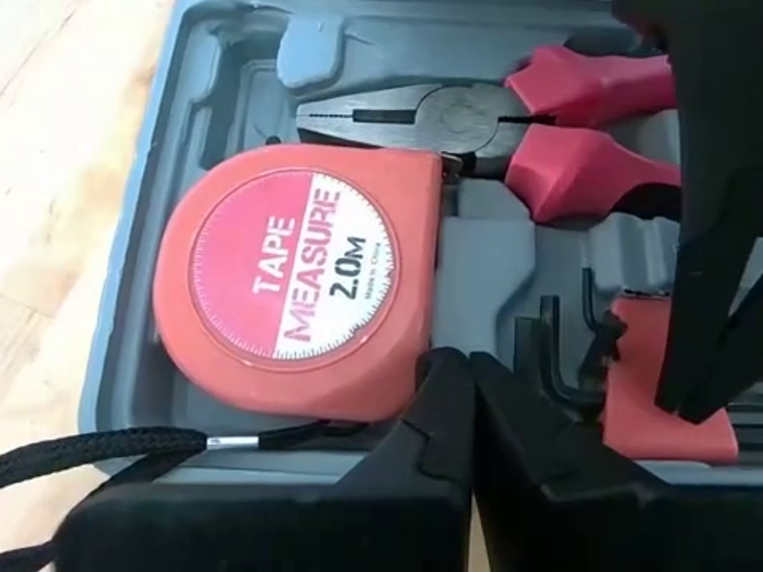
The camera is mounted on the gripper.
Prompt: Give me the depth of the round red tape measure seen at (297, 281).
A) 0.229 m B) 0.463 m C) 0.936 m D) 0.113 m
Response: D

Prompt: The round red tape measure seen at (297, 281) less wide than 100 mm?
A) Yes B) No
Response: A

